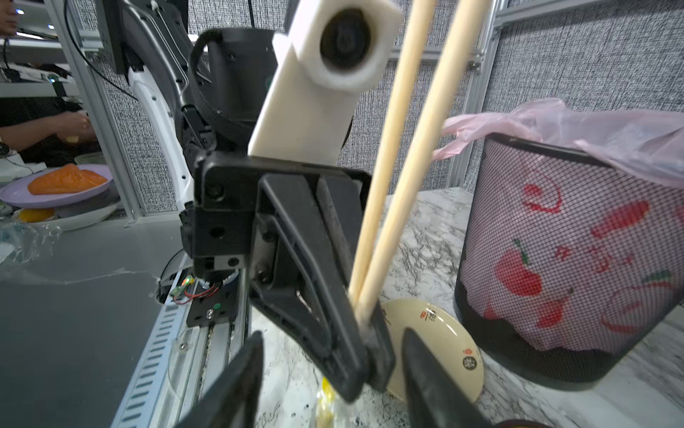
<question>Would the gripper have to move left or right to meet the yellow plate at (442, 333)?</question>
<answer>The yellow plate at (442, 333)? right.</answer>
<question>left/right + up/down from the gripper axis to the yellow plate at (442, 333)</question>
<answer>Move 16.0 centimeters right and 22.5 centimeters down.</answer>
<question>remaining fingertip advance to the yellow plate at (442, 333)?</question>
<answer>17.8 centimeters along the approach axis.</answer>
